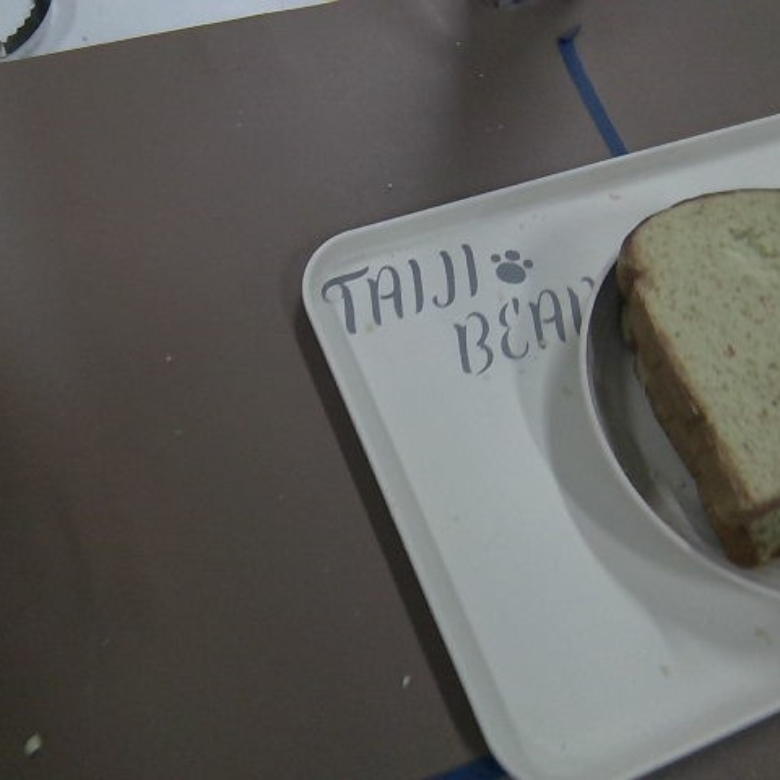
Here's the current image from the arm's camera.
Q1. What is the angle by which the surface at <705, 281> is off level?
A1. 6 deg

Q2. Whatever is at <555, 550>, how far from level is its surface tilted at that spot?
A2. 1 deg

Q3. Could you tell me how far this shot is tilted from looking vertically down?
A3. 23 deg

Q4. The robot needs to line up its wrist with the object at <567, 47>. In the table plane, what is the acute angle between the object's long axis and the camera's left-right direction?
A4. 77 deg

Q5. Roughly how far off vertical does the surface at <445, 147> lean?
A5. 90 deg

